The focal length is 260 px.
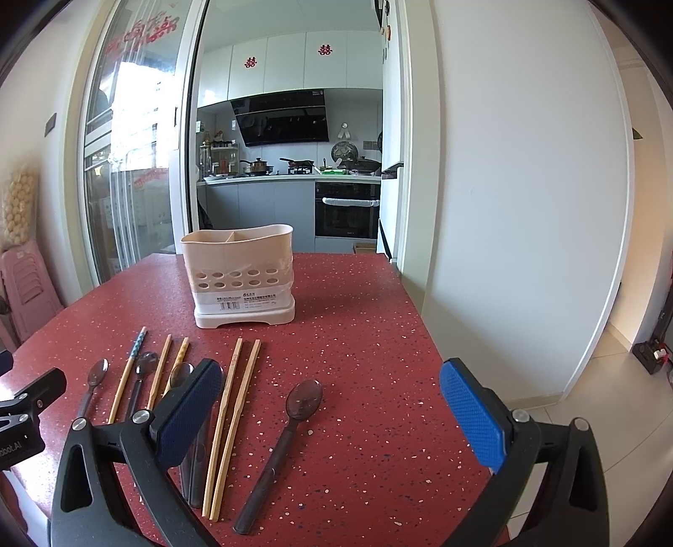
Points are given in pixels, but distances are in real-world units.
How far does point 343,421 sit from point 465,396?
157mm

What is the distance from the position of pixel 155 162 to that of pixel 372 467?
0.93 m

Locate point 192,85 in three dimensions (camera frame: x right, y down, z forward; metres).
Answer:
(-0.417, -0.615, 0.519)

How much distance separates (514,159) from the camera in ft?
1.41

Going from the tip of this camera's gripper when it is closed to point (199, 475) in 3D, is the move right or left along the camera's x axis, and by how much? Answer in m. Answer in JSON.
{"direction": "left", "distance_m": 0.103}

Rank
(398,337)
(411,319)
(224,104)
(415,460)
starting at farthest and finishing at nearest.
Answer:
(224,104)
(411,319)
(398,337)
(415,460)

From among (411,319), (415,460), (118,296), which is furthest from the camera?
(118,296)

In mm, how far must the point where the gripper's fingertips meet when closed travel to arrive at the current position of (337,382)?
145

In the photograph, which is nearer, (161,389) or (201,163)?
(161,389)

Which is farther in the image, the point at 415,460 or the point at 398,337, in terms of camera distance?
the point at 398,337

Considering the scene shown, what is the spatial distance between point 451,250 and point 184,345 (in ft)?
1.84

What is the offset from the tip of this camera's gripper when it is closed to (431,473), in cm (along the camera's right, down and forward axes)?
(8.0, 11.1, 2.5)

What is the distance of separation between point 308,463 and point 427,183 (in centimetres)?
54.1

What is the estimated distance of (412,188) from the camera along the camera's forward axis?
0.51 m

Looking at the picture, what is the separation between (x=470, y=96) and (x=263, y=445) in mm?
704

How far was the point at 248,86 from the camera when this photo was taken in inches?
67.07

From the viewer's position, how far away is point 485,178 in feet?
1.54

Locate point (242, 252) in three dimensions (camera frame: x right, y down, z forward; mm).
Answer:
(-109, -44, 310)

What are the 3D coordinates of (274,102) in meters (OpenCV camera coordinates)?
(-0.492, -1.660, 1.855)

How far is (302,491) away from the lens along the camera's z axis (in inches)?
5.77

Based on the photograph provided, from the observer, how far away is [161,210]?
73.4cm

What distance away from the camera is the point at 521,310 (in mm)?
569

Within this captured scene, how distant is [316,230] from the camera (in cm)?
206.9

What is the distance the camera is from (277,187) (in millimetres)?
1954

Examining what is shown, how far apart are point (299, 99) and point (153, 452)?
2.45 metres

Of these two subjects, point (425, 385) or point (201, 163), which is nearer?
point (425, 385)

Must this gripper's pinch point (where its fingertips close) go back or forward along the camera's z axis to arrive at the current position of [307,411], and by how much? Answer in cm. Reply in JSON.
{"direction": "forward", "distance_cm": 8.4}
